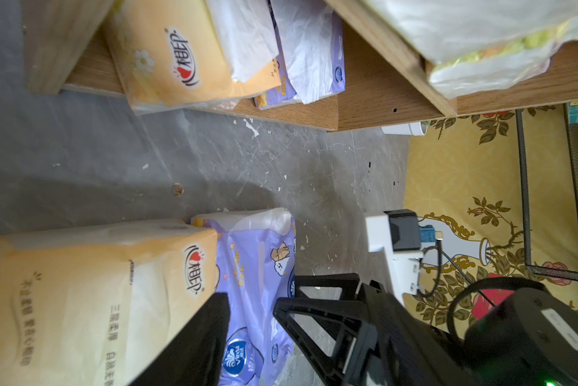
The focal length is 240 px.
[request] How deep is the lavender plastic-wrapped tissue pack at (255,235) relative to the fingertips, in the gripper's pointing direction? [cm]
[reply] About 9.1 cm
[request] For alignment with the pale yellow pack at (174,71), what lateral step should the arm take? [cm]
[reply] 6.6 cm left
[request] To point my fingers straight at the pale yellow pack at (174,71), up or down in my image?
[reply] Up
[request] If the end effector travels 16 cm straight along where it's pointed, does it stop short of the pale yellow pack at (174,71)?
[reply] No
[request] Must the end effector translate rightward to align with the lavender plastic-wrapped tissue pack at (255,235)?
[reply] No
